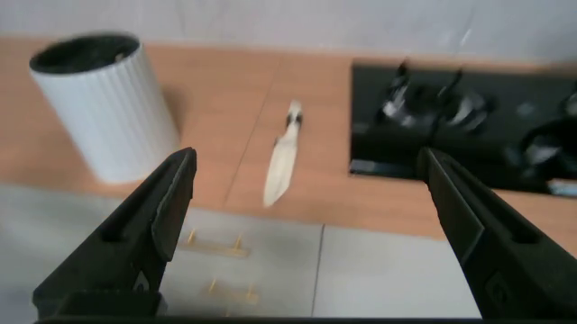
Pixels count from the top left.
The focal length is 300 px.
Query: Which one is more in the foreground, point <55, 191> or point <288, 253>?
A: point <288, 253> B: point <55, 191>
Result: A
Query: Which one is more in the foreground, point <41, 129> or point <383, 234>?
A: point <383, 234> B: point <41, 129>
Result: A
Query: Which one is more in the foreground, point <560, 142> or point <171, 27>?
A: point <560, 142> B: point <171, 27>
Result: A
